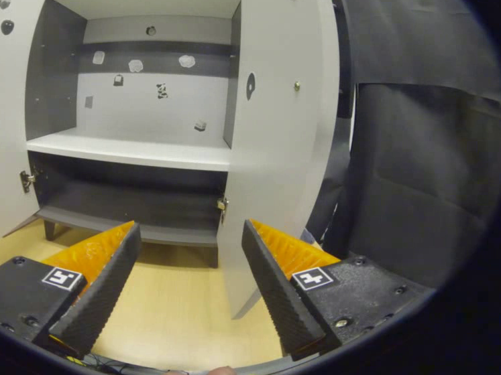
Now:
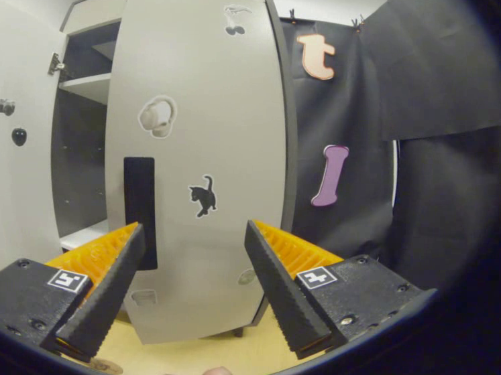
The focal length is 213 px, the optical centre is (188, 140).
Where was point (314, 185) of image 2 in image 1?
hidden
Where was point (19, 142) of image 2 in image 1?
[5, 32]
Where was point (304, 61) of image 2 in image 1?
hidden
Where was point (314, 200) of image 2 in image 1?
hidden
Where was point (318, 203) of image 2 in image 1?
hidden
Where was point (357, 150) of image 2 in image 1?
hidden
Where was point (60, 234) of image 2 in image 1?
[27, 135]
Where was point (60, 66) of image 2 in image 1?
out of view
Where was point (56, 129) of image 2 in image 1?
[39, 29]
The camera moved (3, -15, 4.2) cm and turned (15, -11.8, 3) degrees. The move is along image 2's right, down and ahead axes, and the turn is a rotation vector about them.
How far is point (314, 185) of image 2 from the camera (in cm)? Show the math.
In image 1: hidden, so can't triangulate
Estimated depth: about 78.3 cm
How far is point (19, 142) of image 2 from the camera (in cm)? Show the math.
In image 1: (5, 32)
Lens distortion: too large to triangulate
Estimated depth: about 33.3 cm
